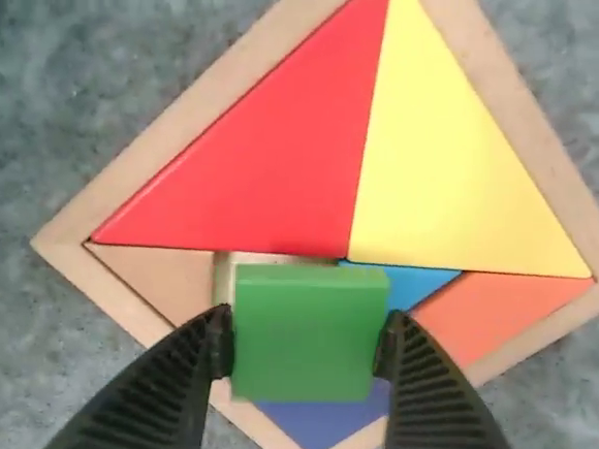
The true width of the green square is 4 cm.
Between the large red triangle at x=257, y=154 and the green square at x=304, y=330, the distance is 5 cm.
